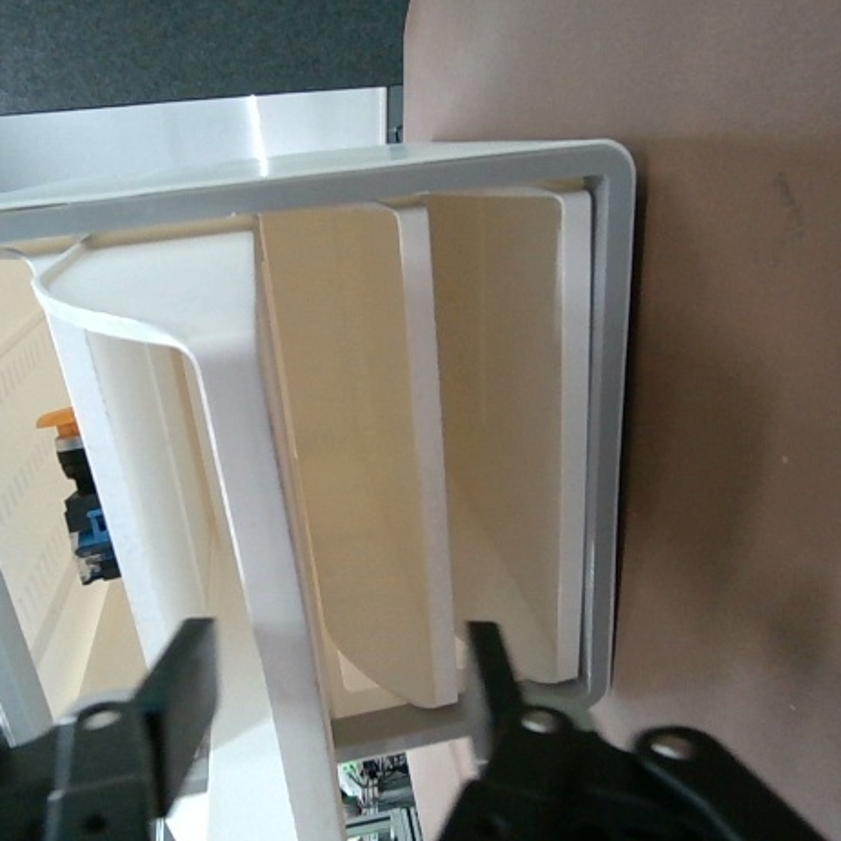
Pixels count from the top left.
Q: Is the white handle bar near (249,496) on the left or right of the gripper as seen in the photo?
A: left
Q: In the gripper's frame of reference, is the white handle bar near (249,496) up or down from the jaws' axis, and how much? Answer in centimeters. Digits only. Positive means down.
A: -3.9
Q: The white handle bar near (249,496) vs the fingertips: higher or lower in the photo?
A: higher
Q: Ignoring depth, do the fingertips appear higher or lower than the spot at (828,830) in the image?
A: higher
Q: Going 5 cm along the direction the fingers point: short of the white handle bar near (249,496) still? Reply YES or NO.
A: NO
